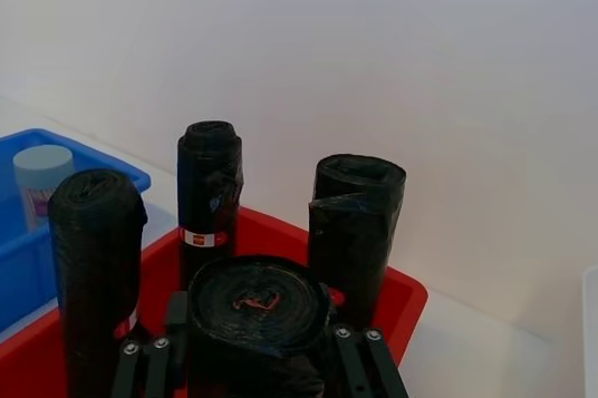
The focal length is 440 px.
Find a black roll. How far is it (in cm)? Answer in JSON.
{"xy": [98, 216], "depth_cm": 18.4}
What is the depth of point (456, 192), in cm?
35.6
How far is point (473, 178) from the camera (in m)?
0.344
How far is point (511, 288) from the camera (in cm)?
35.7
